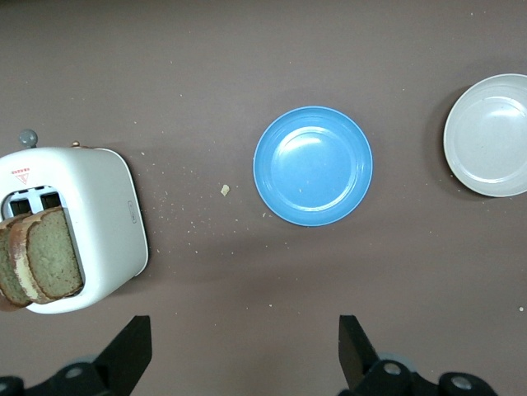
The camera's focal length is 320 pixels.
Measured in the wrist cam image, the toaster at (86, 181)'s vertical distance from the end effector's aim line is 0.066 m up.
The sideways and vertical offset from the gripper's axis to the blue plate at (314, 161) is 0.091 m to the right and 0.097 m up.
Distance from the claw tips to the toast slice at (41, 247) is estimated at 0.325 m.
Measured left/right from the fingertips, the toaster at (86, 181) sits 0.231 m to the left.
